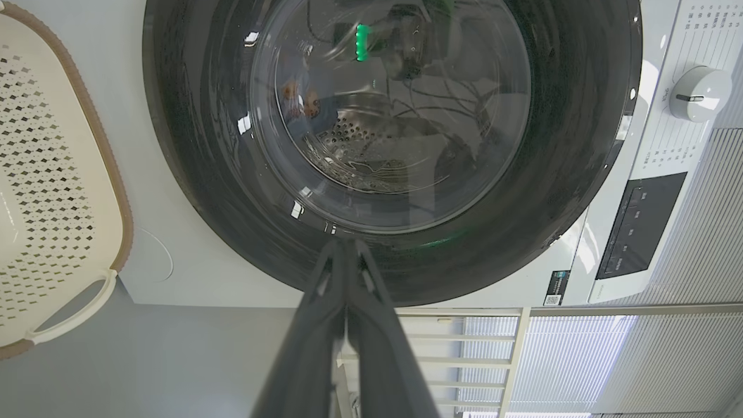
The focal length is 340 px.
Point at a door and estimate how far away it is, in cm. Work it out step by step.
Position in the image: (200, 119)
Opposite edges: (154, 125), (621, 125)
Size in pixels = 621 - 154 = 467 px
Physical size ≈ 43.1 cm
Distance from the camera = focal length × physical size / size in pixels = 340 × 43.1 / 467 = 31.4 cm
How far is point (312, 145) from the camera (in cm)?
39.0
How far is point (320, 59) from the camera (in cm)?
35.7
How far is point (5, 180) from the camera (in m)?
0.37
